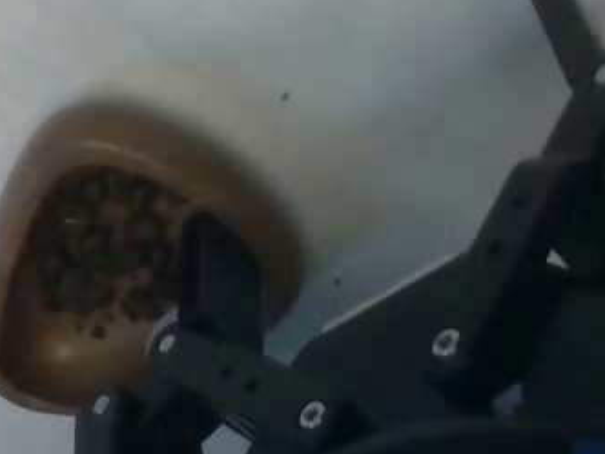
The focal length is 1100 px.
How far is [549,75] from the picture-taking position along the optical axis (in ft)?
0.875

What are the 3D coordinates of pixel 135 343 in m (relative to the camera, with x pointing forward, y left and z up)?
(0.306, 0.047, -0.033)

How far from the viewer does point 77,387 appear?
1.013 feet

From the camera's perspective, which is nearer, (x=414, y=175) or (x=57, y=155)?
(x=57, y=155)

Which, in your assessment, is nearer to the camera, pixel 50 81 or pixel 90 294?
pixel 50 81

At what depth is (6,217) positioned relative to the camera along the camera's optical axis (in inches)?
10.64

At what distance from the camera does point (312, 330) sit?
1.005 feet

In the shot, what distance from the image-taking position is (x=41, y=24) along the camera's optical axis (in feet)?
0.851

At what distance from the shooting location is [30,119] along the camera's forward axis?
0.272m

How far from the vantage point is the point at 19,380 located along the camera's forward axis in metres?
0.298

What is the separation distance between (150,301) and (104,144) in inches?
2.29

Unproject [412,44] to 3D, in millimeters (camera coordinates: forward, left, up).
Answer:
(263, -26, 42)

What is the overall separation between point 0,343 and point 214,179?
0.251ft

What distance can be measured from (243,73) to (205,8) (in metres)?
0.018

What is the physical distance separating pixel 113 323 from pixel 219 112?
0.234 feet

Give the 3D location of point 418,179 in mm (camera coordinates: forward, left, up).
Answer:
(282, -29, 12)

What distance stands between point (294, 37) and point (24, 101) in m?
0.068

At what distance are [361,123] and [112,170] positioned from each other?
6.3 cm

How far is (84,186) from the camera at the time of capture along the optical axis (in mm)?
277

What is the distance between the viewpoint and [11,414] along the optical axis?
323mm
